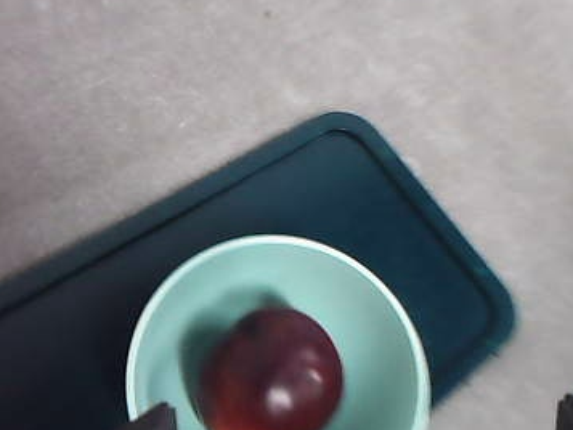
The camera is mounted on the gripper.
Distance of the plum seen at (270, 384) from camera < 700 millimeters?
a) No
b) Yes
Answer:
b
How much distance separates the camera from pixel (517, 77)?
a) 474 millimeters
b) 666 millimeters
c) 1313 millimeters
d) 935 millimeters
Answer:
a
Which of pixel (467, 312) or pixel (373, 358) is the shorter distance from the camera?
a) pixel (373, 358)
b) pixel (467, 312)
Answer:
a
distance pixel (517, 77) and the plum seen at (270, 384)
a) 584 millimeters
b) 287 millimeters
c) 1187 millimeters
Answer:
b
